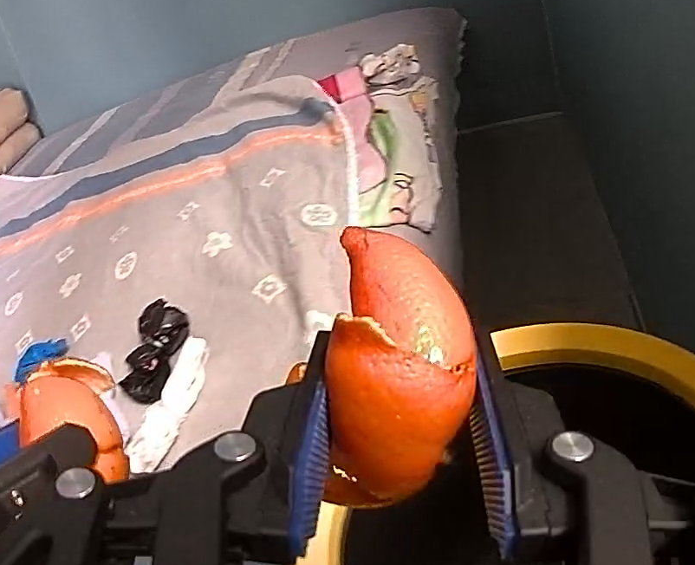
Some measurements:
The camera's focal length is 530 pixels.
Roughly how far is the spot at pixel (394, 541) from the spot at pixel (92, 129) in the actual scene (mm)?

1825 millimeters.

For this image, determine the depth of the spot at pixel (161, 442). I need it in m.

0.462 meters.

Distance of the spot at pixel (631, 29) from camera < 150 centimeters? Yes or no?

Yes.

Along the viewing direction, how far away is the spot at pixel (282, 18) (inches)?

62.8 inches.

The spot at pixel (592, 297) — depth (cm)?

102.6 centimeters.

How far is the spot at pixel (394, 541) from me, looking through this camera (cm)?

34.0 centimeters.

